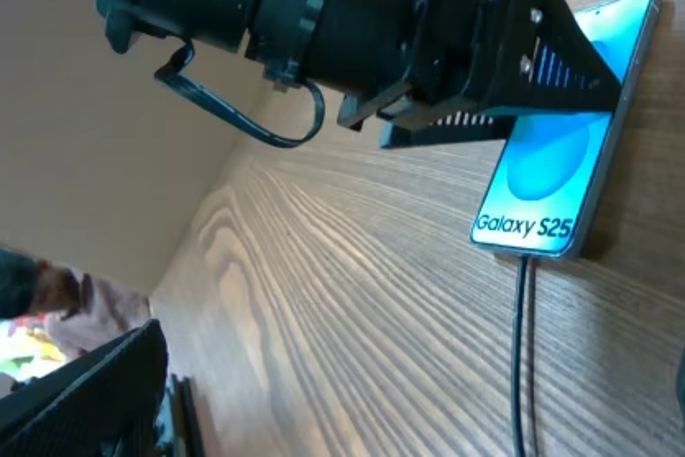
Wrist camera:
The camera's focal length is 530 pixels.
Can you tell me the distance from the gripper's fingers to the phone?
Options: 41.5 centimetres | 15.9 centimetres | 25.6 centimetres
15.9 centimetres
